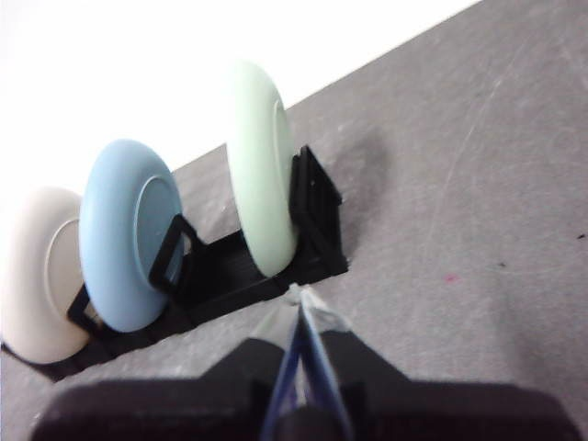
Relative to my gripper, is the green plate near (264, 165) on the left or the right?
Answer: left
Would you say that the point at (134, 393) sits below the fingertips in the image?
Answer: yes
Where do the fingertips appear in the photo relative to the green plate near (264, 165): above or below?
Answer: below
